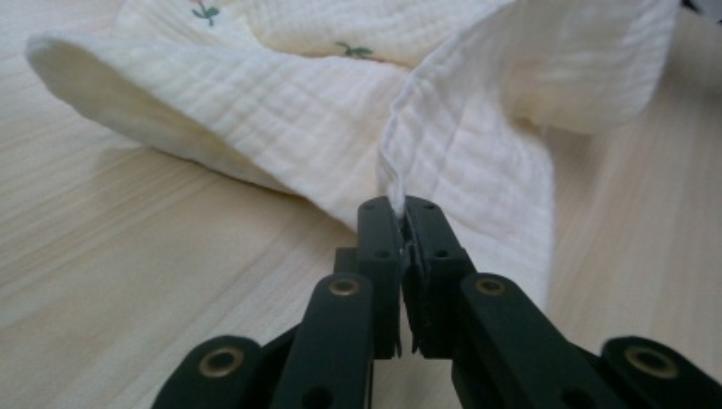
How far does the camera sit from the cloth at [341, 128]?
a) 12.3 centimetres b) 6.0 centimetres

a

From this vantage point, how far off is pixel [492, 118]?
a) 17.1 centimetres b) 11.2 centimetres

a

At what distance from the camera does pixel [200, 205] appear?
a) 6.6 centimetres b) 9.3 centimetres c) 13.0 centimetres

c

